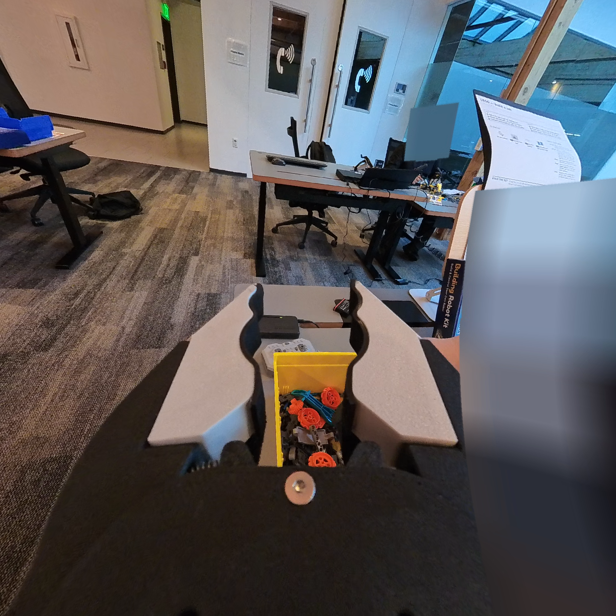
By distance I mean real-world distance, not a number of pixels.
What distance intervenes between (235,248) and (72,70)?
6073 millimetres

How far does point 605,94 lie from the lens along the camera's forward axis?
3974 mm

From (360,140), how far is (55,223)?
161.51 inches

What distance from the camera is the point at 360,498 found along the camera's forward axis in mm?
49

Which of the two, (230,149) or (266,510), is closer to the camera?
(266,510)

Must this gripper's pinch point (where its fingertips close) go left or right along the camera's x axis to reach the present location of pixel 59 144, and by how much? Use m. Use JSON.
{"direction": "left", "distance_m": 1.460}

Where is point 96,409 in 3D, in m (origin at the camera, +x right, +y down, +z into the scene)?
(-0.876, 0.420, 1.069)

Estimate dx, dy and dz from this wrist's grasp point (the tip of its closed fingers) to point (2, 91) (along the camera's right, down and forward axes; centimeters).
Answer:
(-227.4, -159.6, 177.3)

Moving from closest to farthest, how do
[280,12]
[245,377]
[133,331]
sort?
[245,377]
[133,331]
[280,12]

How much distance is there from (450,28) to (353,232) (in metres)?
3.10

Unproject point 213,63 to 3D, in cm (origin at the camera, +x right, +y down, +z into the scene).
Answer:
(-121.2, -315.4, 332.8)

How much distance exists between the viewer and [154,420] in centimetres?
6.7

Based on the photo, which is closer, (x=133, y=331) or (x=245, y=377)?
(x=245, y=377)

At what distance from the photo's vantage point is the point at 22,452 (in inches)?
36.05

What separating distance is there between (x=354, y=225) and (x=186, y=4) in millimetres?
4892

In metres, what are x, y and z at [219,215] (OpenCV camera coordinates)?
(-0.967, -1.009, 2.826)

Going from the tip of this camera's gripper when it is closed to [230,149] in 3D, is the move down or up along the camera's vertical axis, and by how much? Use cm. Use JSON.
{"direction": "up", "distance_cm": 240.8}

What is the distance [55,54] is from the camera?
4.74m

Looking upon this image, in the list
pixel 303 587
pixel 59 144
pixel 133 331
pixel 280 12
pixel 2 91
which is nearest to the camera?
pixel 303 587

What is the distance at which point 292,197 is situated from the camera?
1.65 meters

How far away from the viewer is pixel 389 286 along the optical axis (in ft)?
7.44

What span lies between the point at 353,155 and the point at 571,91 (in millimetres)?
3299

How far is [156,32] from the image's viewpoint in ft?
16.09

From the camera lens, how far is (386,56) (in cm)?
359.5

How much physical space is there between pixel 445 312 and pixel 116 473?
24.52 inches

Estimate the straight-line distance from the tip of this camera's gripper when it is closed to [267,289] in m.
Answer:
0.57
